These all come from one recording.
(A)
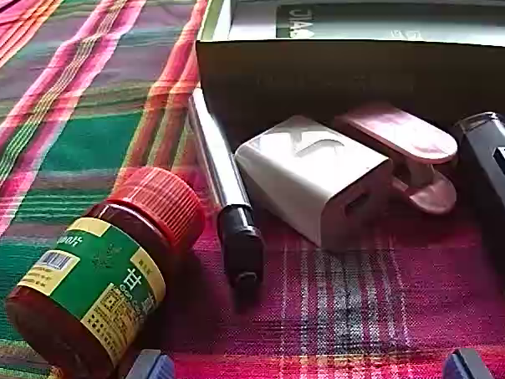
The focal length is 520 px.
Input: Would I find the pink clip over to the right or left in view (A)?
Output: right
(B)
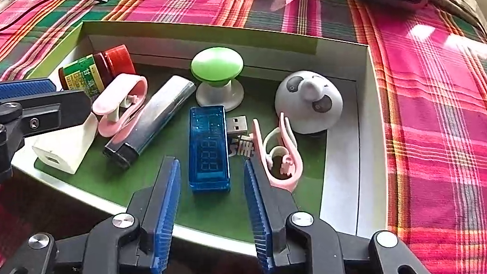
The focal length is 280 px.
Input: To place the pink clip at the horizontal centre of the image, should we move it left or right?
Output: right
